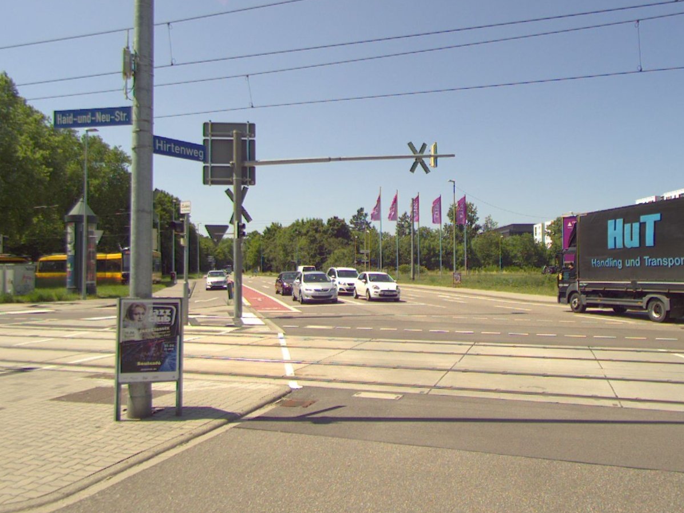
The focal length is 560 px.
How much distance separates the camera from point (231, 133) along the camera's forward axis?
1949 centimetres

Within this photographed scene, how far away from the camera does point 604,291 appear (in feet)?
66.5

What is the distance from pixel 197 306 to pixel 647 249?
1623 cm

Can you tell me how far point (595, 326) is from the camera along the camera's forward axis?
14.9 m

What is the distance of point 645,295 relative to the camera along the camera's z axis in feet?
59.2

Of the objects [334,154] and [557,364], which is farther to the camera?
[334,154]

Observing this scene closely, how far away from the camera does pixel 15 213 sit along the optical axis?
169 ft

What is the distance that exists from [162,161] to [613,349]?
29.7 feet

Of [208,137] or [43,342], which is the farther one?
[208,137]

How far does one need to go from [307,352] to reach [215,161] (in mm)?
10931

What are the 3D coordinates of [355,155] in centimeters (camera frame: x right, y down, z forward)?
(52, -355, 2058)

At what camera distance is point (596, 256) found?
66.1ft

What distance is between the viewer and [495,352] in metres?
10.9

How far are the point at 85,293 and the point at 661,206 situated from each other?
27680 mm

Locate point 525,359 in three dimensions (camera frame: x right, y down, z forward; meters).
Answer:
(3.32, 1.78, 10.02)

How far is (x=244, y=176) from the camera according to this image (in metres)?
19.9

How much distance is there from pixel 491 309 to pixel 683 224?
22.2 ft

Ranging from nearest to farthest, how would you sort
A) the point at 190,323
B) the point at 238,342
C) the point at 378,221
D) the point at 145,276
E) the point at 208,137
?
the point at 145,276 → the point at 238,342 → the point at 190,323 → the point at 208,137 → the point at 378,221

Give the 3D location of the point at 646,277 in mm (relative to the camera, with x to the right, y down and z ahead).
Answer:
(9896, 656, 17835)

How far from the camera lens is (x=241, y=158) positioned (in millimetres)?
19566

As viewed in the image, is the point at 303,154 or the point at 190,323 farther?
the point at 303,154

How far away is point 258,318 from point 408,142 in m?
8.81

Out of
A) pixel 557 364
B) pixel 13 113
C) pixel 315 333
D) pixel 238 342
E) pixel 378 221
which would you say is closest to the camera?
pixel 557 364
